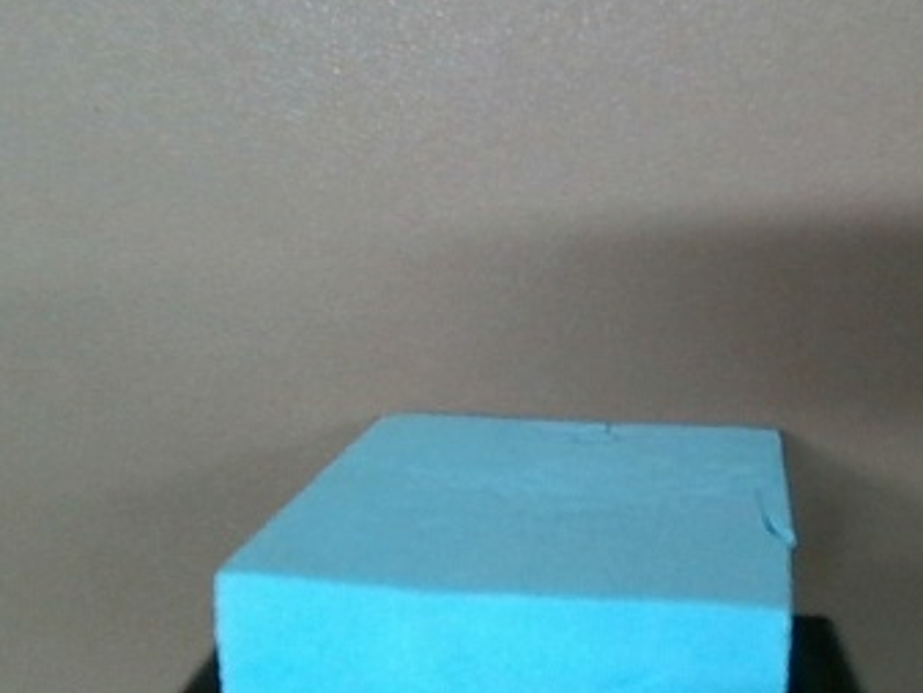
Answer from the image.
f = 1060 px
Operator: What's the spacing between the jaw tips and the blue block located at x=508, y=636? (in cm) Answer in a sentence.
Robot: Right now, the blue block located at x=508, y=636 is 5.4 centimeters from the gripper tips.
